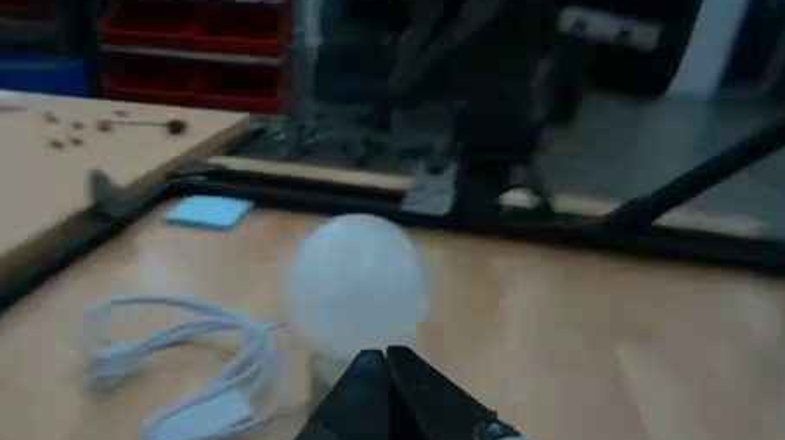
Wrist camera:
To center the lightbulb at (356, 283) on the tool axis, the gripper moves 0.3 centimetres left and 2.4 centimetres down.
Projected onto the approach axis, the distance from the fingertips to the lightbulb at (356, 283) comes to 11.7 centimetres.
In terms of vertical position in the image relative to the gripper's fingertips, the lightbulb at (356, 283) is further up.
